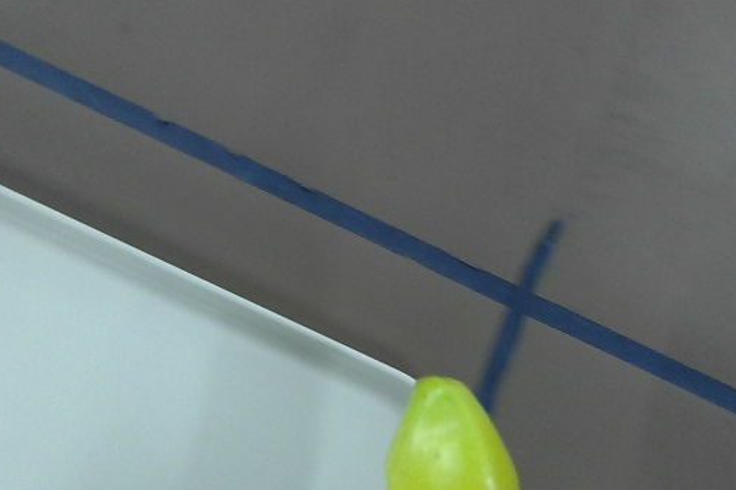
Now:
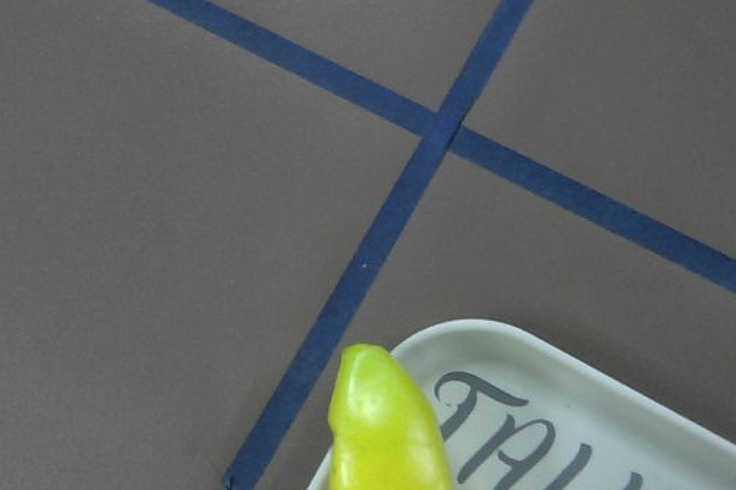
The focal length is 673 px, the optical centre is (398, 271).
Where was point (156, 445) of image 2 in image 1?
out of view
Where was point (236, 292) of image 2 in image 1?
out of view
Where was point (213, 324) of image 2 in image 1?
out of view
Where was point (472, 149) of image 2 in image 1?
out of view
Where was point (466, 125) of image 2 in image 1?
out of view
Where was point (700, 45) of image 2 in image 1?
out of view
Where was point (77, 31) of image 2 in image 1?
out of view
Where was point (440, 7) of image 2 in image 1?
out of view
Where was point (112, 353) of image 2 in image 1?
out of view
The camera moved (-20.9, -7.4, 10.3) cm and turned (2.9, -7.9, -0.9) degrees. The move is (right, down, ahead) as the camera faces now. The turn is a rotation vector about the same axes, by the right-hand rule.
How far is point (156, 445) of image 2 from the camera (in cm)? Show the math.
Match in image 1: out of view, so can't triangulate
Depth by eye ≈ 21.0 cm
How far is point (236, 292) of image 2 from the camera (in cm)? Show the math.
Match in image 1: out of view, so can't triangulate
Depth by eye ≈ 21.8 cm
